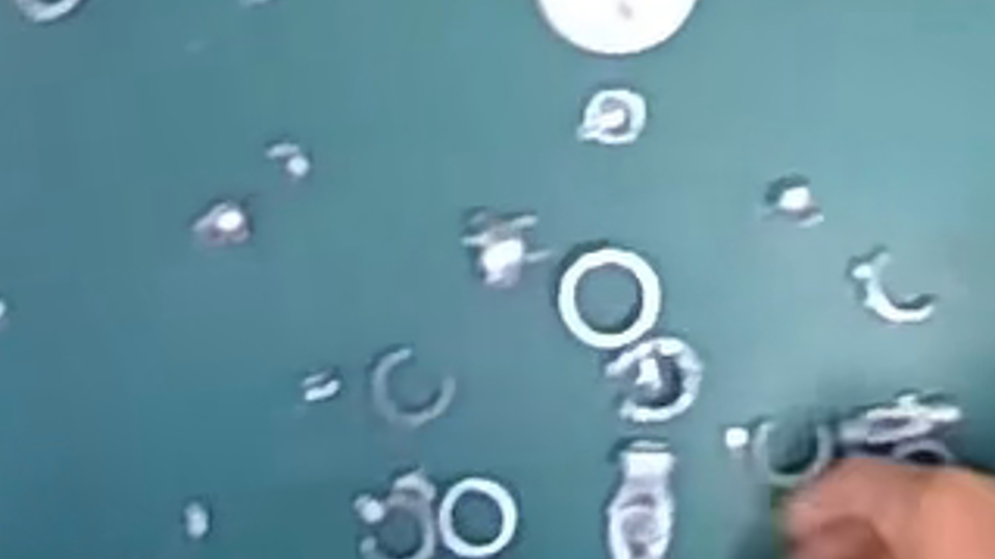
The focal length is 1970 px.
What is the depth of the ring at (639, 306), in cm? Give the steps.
Edges: (554, 298), (662, 298)
Actual size ≈ 3.0 cm
Size in pixels = 662 − 554 = 108 px
Distance = focal length × actual size / size in pixels = 1970 × 3.0 / 108 = 54.7 cm
